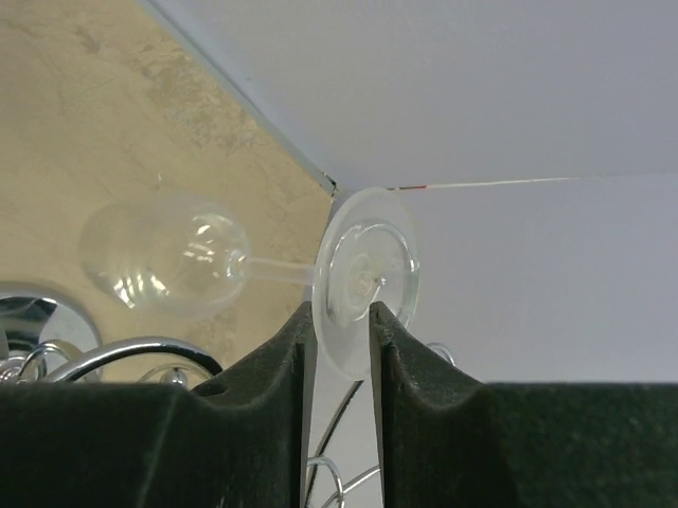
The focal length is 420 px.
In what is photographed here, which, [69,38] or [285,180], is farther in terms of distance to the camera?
[285,180]

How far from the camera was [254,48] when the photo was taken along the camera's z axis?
47.5 cm

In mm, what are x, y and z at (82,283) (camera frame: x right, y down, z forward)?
(-247, 22, 384)

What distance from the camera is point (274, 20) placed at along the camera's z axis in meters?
0.431

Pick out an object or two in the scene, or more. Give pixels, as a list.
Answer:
- wine glass rack (127, 351)

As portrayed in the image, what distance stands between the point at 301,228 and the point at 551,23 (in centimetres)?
40.9

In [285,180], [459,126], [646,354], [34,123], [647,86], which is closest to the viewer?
[34,123]

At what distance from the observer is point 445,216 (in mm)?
634

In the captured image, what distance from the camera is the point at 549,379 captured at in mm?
476

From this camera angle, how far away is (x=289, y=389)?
80 mm

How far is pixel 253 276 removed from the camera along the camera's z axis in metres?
0.563

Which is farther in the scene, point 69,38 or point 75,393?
point 69,38

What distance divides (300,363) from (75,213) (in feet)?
1.233

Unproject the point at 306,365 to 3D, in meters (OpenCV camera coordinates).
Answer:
(-0.010, 0.027, 0.104)

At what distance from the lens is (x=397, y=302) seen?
0.172m

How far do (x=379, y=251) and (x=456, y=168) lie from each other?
0.489 metres

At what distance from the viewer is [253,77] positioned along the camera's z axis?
0.522 m

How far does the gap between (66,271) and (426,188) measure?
0.501m
